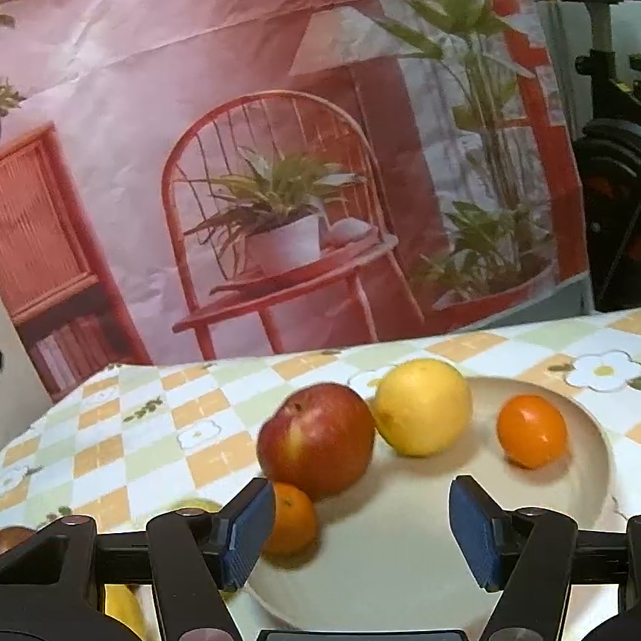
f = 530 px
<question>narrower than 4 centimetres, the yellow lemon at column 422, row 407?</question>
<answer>No.</answer>
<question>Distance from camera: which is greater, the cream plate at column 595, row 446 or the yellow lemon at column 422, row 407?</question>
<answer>The yellow lemon lies farther out.</answer>
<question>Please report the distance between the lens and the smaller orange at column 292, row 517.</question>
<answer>Maybe 25.2 centimetres.</answer>
